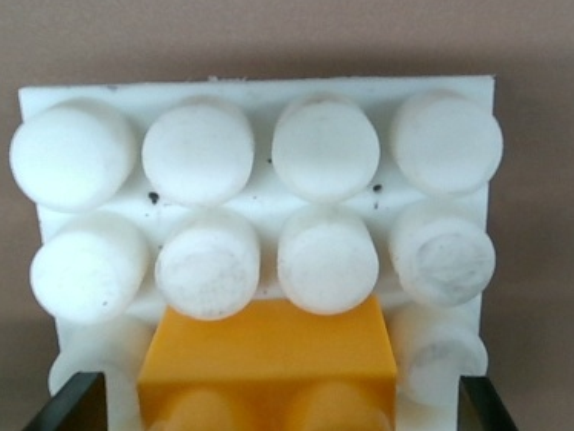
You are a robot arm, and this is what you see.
[INFO] the yellow block at (270, 348) distance from lens: 0.15m
[INFO] point (240, 207) distance from lens: 0.16m
[INFO] point (318, 301) distance from lens: 0.16m
[INFO] point (439, 272) distance from lens: 0.15m
